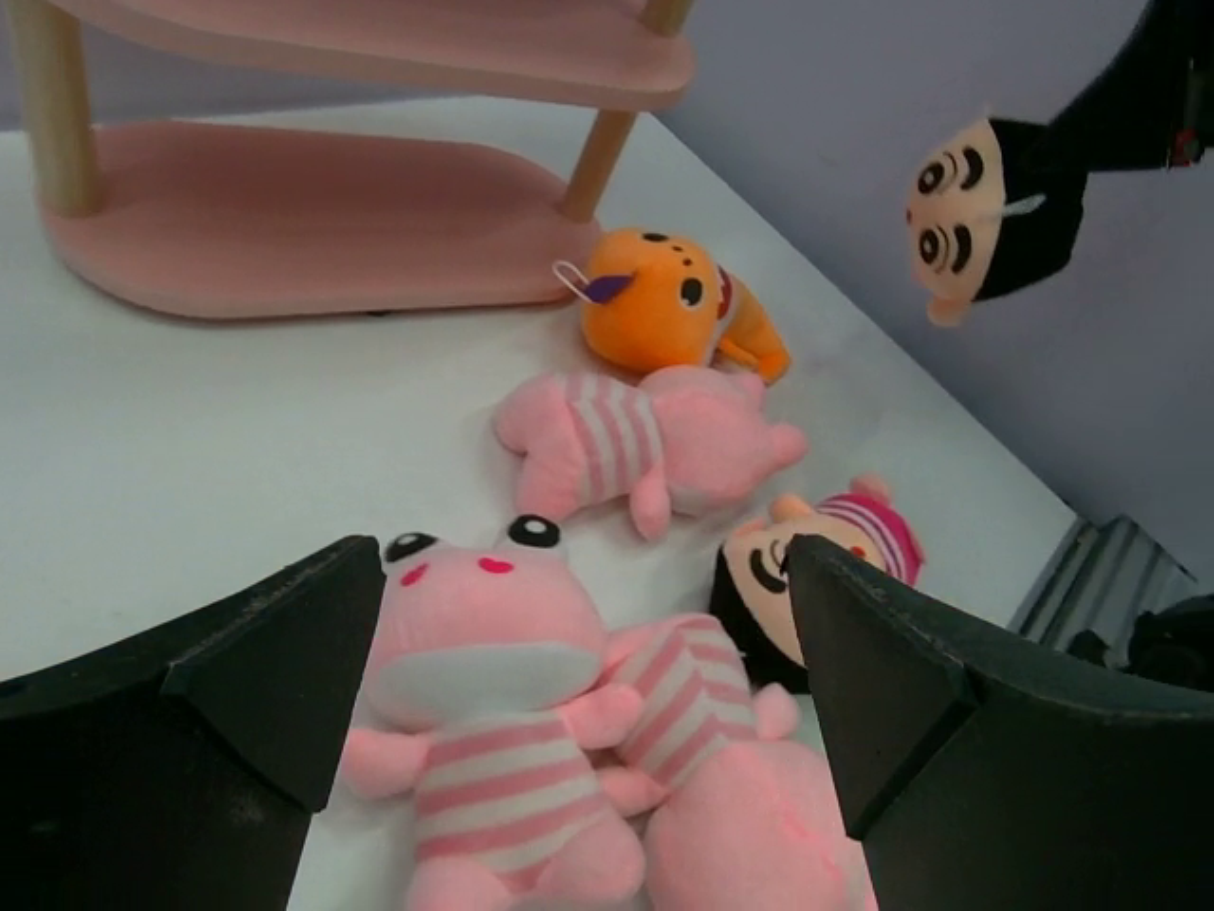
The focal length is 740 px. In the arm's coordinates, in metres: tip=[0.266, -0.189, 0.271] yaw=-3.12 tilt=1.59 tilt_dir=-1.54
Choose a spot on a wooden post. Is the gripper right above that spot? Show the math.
Wooden post: pixel (48, 52)
Where the gripper would land: (392, 850)
Gap right in the image ≈ -0.247 m
Gap up in the image ≈ 0.310 m
Image right, in the arm's axes = (cos(yaw), sin(yaw)) = (cos(-3.12), sin(-3.12)) = (-1.000, -0.022)
Image up, in the arm's axes = (-sin(yaw), cos(yaw)) = (0.022, -1.000)
Move = gap right × image right + gap up × image up = -0.247 × (-1.000, -0.022) + 0.310 × (0.022, -1.000) = (0.254, -0.305) m
Target = tip + move = (0.266, -0.189) + (0.254, -0.305) = (0.520, -0.494) m
Distance to move = √(0.254² + (-0.305)²) = 0.397 m
Lined up (within 0.02 m)? 0.397 ≥ 0.02, so no
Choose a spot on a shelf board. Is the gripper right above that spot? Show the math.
Shelf board: pixel (571, 52)
Where the gripper would land: (392, 850)
Gap right in the image ≈ 0.003 m
Gap up in the image ≈ 0.392 m
Image right, in the arm's axes = (cos(yaw), sin(yaw)) = (cos(-3.12), sin(-3.12)) = (-1.000, -0.022)
Image up, in the arm's axes = (-sin(yaw), cos(yaw)) = (0.022, -1.000)
Move = gap right × image right + gap up × image up = 0.003 × (-1.000, -0.022) + 0.392 × (0.022, -1.000) = (0.006, -0.392) m
Target = tip + move = (0.266, -0.189) + (0.006, -0.392) = (0.272, -0.581) m
Distance to move = √(0.006² + (-0.392)²) = 0.392 m
Lined up (within 0.02 m)? 0.392 ≥ 0.02, so no
